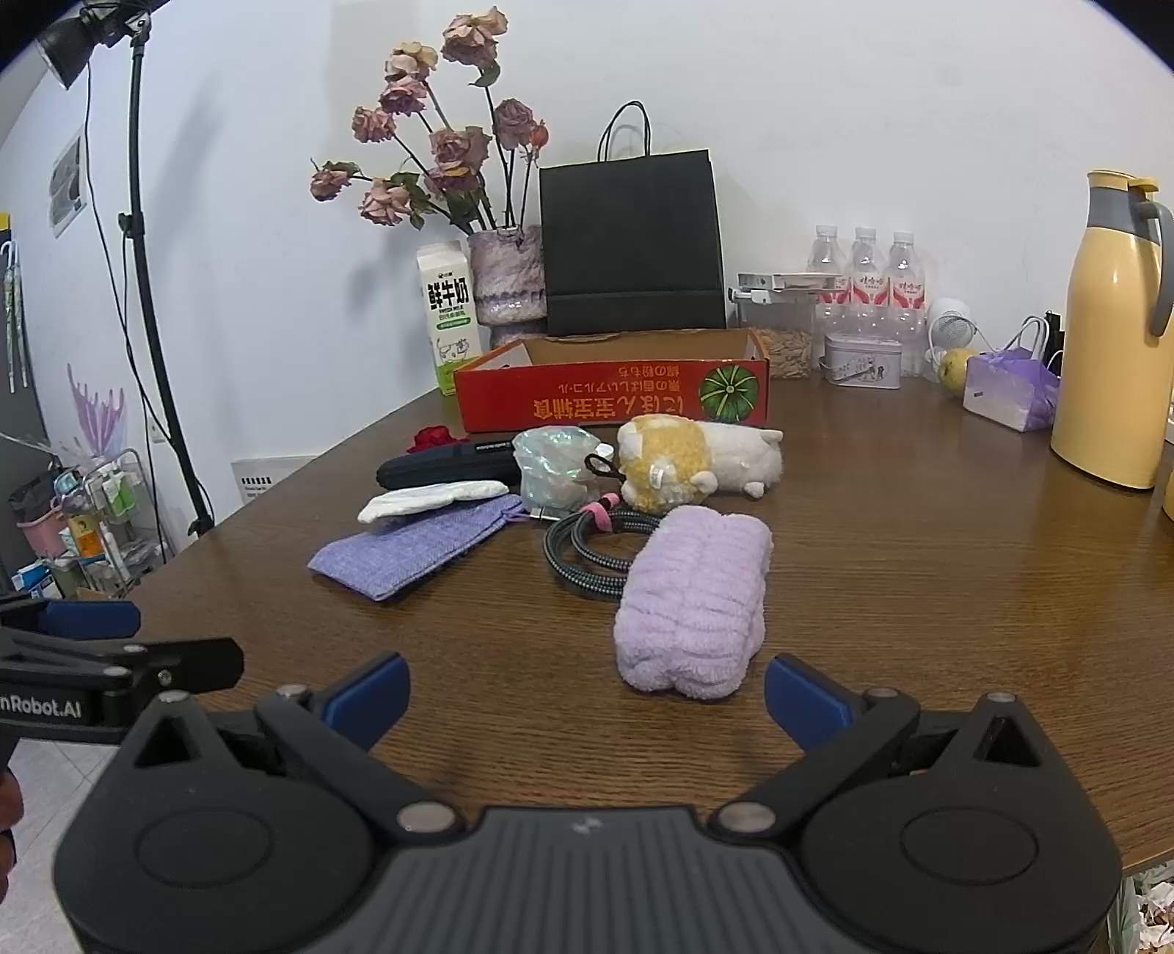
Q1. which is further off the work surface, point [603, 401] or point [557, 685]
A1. point [603, 401]

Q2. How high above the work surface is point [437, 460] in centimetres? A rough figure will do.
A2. 3

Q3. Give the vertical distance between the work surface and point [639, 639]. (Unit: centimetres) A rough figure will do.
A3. 3

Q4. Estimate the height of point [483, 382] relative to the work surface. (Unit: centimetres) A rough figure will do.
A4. 6

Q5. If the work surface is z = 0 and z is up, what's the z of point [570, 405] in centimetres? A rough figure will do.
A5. 3

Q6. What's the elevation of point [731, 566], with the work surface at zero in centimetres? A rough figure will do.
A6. 5

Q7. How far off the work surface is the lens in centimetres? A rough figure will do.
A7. 17

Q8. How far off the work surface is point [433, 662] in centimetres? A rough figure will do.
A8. 0

